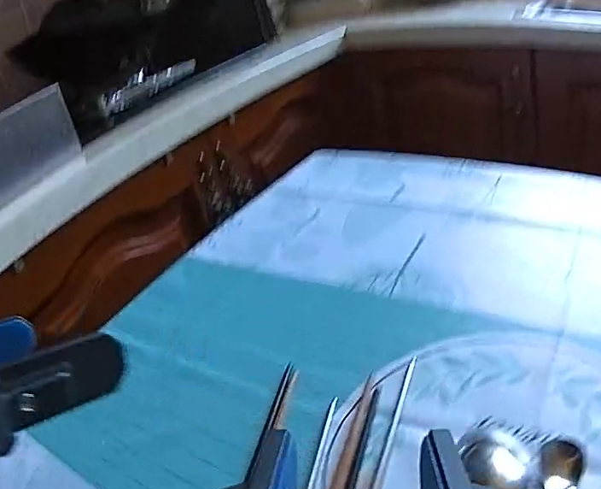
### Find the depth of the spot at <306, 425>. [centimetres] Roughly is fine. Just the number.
30

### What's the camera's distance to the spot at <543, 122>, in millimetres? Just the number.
841

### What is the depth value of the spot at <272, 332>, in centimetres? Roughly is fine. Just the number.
39

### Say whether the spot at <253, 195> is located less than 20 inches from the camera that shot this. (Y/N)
N

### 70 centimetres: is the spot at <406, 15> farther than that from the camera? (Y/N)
Y

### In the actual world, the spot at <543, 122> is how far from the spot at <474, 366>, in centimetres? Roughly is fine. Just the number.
69

